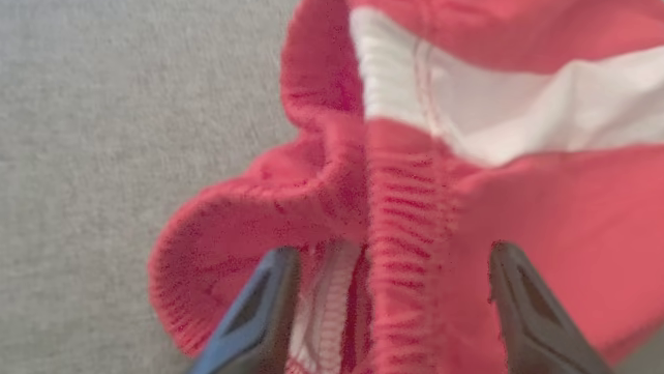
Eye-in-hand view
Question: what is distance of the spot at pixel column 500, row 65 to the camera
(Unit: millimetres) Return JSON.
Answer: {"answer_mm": 120}

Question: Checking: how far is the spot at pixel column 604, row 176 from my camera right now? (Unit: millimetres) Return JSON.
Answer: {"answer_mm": 138}

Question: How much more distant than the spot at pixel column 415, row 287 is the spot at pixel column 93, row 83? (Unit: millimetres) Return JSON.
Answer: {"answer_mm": 89}

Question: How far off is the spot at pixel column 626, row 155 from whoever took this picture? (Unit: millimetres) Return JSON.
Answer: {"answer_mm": 142}

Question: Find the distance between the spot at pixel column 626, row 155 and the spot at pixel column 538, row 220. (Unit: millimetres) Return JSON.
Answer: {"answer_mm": 42}

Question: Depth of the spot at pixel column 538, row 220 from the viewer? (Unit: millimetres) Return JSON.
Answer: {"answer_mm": 126}

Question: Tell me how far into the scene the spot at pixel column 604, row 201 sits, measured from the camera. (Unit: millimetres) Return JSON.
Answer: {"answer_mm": 134}

